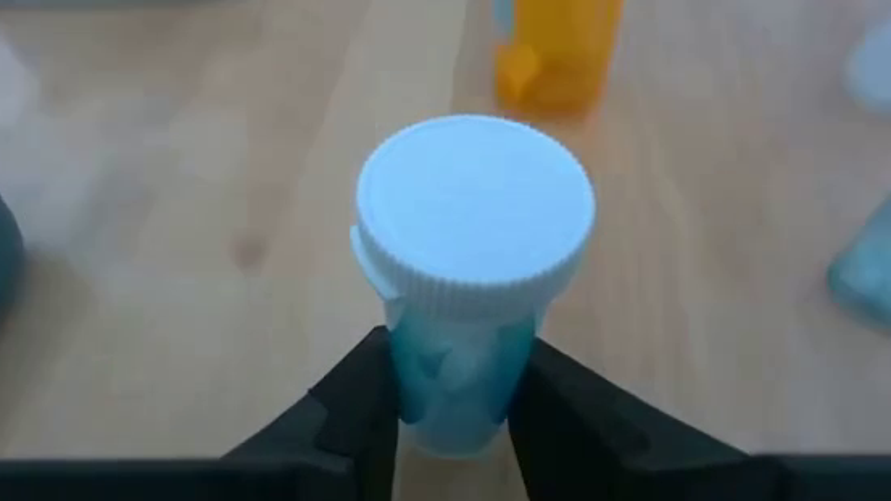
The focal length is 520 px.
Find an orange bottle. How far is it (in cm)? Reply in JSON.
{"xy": [556, 2], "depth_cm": 14.5}
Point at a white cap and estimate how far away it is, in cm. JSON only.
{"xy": [471, 232], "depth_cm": 5.5}
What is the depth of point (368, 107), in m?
0.201
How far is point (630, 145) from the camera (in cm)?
17.1
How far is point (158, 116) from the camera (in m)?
0.213
